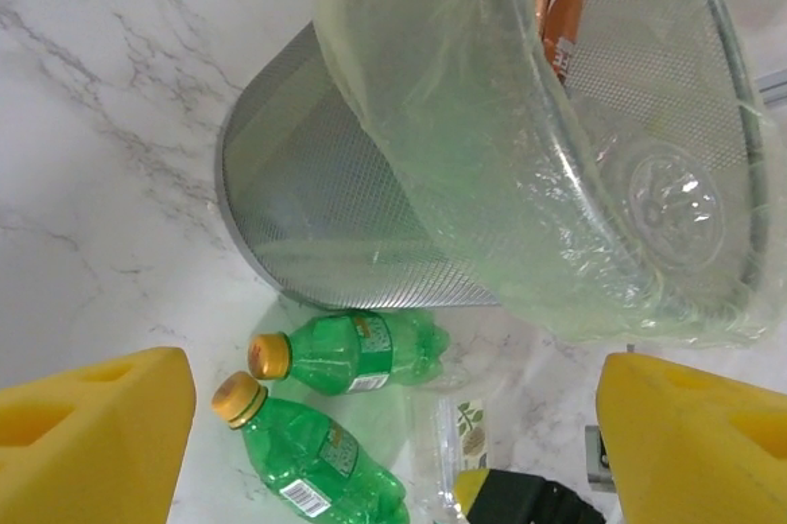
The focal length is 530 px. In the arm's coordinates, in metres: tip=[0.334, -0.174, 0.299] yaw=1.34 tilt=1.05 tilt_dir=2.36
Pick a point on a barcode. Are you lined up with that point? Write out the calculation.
Barcode: at (313, 504)
Going straight down, the gripper lands at: (58, 374)
Gap right in the image ~ 0.145 m
Gap up in the image ~ -0.075 m
Image right, in the arm's axes = (cos(yaw), sin(yaw)) = (cos(1.34), sin(1.34)) = (0.229, 0.973)
Image up, in the arm's axes = (-sin(yaw), cos(yaw)) = (-0.973, 0.229)
Move = gap right * image right + gap up * image up = 0.145 * (0.229, 0.973) + (-0.075) * (-0.973, 0.229) = (0.106, 0.124) m
New position = tip + move = (0.334, -0.174) + (0.106, 0.124) = (0.440, -0.050) m
Length of the move = sqrt(0.106**2 + 0.124**2) = 0.163 m
Lined up (within 0.02 m)? 0.163 >= 0.02, so no
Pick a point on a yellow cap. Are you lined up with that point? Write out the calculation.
Yellow cap: at (237, 400)
Going straight down, the gripper lands at: (58, 374)
Gap right in the image ~ 0.091 m
Gap up in the image ~ -0.012 m
Image right, in the arm's axes = (cos(yaw), sin(yaw)) = (cos(1.34), sin(1.34)) = (0.229, 0.973)
Image up, in the arm's axes = (-sin(yaw), cos(yaw)) = (-0.973, 0.229)
Move = gap right * image right + gap up * image up = 0.091 * (0.229, 0.973) + (-0.012) * (-0.973, 0.229) = (0.033, 0.086) m
New position = tip + move = (0.334, -0.174) + (0.033, 0.086) = (0.367, -0.088) m
Length of the move = sqrt(0.033**2 + 0.086**2) = 0.092 m
Lined up (within 0.02 m)? 0.092 >= 0.02, so no
